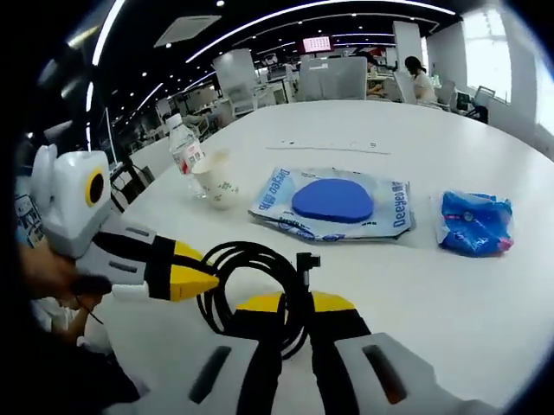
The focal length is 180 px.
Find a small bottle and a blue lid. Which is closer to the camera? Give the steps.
Small bottle: pixel (185, 150), depth ≈ 28.4 cm
Blue lid: pixel (339, 201), depth ≈ 25.1 cm
Compare the depths: 25.1 < 28.4
Answer: blue lid
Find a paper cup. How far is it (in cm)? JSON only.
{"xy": [210, 170], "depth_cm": 26.3}
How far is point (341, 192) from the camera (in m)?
0.263
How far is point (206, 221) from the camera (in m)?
0.303
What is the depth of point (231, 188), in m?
0.302
